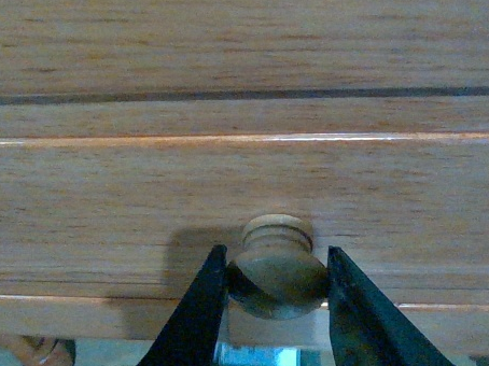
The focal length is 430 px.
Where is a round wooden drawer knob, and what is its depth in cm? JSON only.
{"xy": [278, 282], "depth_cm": 8.9}
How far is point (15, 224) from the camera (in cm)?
11.5
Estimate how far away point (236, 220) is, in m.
0.105
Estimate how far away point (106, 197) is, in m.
0.102
